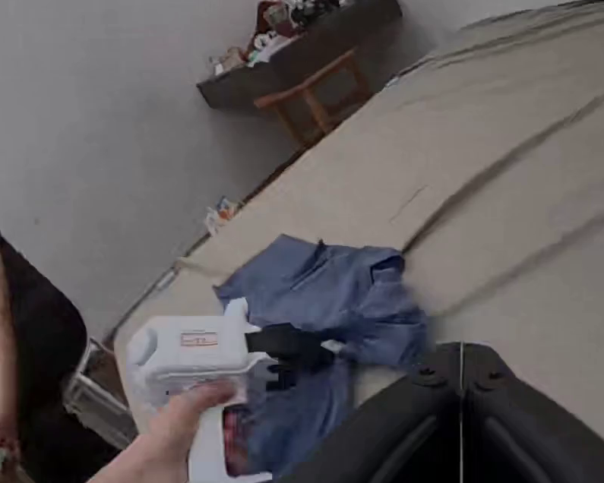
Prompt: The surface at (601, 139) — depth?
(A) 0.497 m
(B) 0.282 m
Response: A

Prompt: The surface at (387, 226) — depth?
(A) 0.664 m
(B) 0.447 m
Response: A

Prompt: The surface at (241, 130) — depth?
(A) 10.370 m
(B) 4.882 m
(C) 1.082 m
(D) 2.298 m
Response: D

